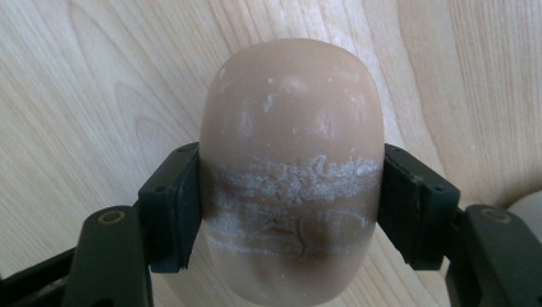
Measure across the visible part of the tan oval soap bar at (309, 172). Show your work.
Physical span ≈ 5.4 cm
Opposite edges: (201, 172), (381, 172)
Span in the image = 381 − 201 = 180 px
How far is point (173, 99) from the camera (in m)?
0.114
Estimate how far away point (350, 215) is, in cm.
7.9
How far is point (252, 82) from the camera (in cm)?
7.1
